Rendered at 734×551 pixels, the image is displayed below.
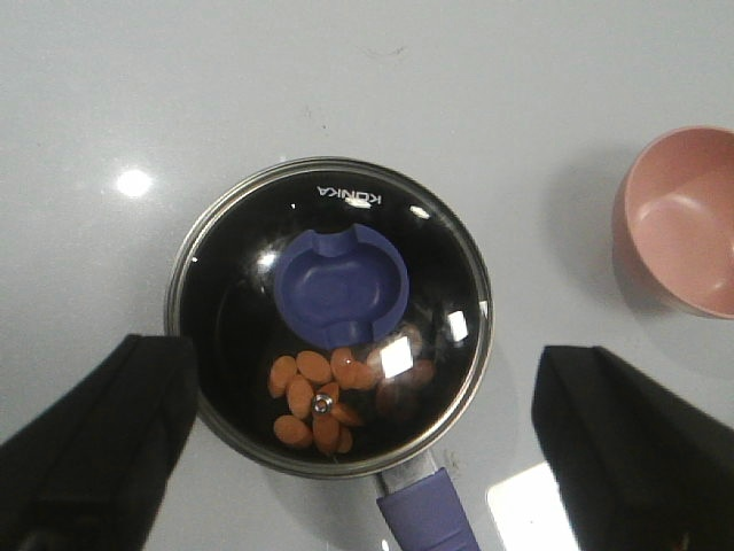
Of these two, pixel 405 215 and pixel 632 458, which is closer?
pixel 632 458

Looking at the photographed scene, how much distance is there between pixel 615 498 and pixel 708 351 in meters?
0.394

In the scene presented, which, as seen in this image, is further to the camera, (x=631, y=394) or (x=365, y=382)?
(x=365, y=382)

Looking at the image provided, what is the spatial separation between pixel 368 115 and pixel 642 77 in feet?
0.761

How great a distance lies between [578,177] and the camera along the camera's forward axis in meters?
0.436

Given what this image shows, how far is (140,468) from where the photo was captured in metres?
0.077

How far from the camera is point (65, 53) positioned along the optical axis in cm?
42.4

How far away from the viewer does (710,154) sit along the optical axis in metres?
0.403

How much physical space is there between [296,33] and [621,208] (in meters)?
0.277

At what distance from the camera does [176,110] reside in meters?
0.420

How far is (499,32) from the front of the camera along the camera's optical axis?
46.8 centimetres

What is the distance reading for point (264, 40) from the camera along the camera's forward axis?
0.444 meters

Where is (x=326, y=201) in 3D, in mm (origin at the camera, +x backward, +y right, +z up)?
(-312, -23, 27)

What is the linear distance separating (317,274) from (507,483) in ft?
0.691

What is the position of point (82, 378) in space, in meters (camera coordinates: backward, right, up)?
(-0.360, -0.182, -0.081)

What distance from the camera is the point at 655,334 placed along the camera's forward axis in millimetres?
405

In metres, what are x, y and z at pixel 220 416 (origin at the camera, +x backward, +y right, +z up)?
(-0.281, -0.073, -0.082)

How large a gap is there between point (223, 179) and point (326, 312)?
197mm

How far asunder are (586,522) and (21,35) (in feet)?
1.616

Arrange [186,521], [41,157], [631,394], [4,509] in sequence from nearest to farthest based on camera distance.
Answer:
[4,509], [631,394], [186,521], [41,157]

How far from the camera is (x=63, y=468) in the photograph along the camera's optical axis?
72 mm

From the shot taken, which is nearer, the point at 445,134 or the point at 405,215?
the point at 405,215

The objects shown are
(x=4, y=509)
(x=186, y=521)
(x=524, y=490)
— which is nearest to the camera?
(x=4, y=509)
